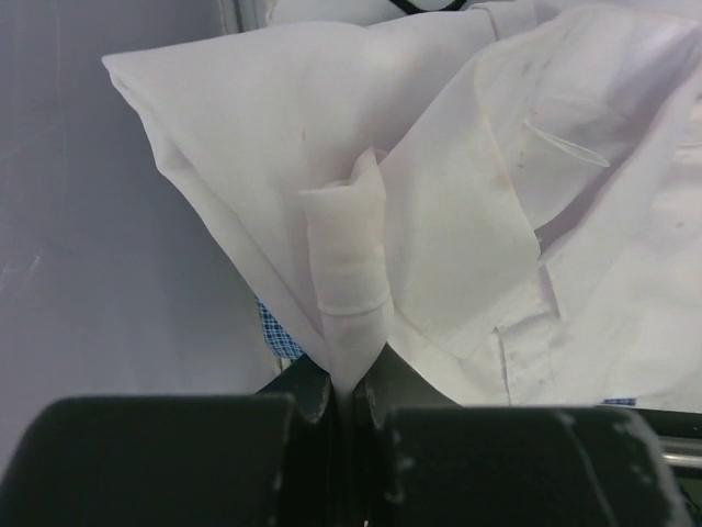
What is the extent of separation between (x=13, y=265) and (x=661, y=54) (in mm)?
299

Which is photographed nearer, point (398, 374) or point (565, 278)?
point (398, 374)

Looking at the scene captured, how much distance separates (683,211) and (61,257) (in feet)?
1.014

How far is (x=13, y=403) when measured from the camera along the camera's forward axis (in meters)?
0.170

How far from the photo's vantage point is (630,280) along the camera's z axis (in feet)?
0.770

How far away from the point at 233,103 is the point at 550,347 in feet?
0.658

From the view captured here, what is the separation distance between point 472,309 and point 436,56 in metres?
0.119

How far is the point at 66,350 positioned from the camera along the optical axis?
19.2 centimetres

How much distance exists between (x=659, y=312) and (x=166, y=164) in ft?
0.878

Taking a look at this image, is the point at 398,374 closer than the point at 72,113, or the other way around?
the point at 398,374

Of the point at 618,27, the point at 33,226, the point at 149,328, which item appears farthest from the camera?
the point at 149,328

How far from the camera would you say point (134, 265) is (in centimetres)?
23.3

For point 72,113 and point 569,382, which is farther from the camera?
point 569,382

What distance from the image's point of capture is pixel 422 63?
19.0 centimetres

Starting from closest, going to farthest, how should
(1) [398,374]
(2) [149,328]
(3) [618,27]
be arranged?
(1) [398,374], (3) [618,27], (2) [149,328]

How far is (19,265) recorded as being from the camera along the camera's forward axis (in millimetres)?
171

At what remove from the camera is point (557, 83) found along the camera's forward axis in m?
0.202

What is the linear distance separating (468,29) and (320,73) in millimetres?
84

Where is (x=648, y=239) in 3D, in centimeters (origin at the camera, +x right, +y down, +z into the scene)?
(15.7, -1.4, 22.9)

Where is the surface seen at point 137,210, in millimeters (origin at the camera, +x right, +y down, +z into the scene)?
(-120, -30, 234)

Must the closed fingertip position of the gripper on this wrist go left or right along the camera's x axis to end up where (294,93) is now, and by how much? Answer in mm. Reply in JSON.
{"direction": "left", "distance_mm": 22}

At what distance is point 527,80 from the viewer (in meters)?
0.199

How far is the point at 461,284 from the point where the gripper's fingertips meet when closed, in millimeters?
72

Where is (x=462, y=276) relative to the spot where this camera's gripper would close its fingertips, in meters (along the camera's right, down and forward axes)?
(0.050, -0.014, 0.050)

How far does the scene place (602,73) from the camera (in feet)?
0.666

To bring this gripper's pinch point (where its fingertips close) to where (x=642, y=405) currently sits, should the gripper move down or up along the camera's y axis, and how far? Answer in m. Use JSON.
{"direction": "down", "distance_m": 0.082}

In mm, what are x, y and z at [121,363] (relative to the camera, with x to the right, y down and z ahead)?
(-124, 52, 224)
